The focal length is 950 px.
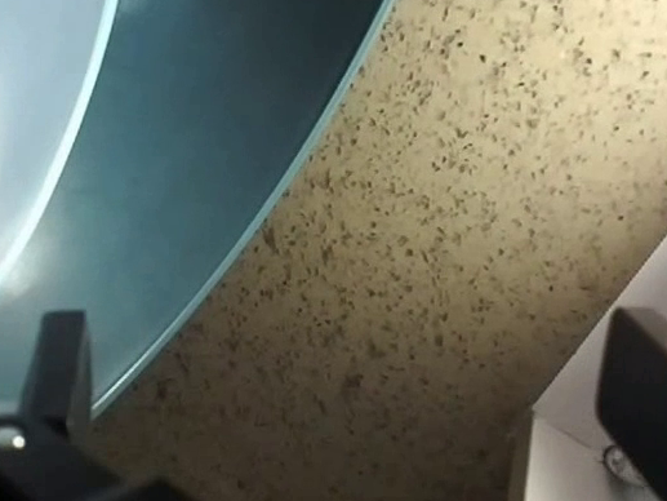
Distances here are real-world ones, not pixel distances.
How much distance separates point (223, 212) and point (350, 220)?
0.443ft

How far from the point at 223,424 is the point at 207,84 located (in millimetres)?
247

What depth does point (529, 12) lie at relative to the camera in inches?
18.76

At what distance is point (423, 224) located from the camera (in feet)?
1.675

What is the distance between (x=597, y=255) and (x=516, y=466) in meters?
0.112

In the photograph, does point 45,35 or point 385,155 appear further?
point 385,155

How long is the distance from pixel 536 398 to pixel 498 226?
9.4 centimetres

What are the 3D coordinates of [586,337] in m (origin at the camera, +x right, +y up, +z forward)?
(0.125, -0.044, 0.506)

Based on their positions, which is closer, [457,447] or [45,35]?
[45,35]

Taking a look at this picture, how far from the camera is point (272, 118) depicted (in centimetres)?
39.1

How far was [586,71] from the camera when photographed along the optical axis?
0.478 m

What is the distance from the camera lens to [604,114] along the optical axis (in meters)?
0.480

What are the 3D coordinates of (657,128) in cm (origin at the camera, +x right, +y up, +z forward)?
(14.9, 5.7, 47.7)

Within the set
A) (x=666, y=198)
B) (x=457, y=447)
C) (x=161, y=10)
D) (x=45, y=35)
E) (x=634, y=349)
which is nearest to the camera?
(x=634, y=349)

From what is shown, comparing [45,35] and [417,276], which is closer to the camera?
[45,35]

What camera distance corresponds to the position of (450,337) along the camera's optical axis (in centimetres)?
52.1

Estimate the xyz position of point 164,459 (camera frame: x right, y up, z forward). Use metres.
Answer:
(-0.105, -0.130, 0.579)

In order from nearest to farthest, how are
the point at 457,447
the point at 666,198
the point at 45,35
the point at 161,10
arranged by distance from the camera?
the point at 45,35
the point at 161,10
the point at 666,198
the point at 457,447

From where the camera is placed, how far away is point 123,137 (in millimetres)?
387

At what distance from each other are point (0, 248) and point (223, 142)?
0.338 ft

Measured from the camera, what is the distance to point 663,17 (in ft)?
1.528

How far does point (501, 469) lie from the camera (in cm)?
53.3

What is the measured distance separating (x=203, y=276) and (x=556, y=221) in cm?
19.7
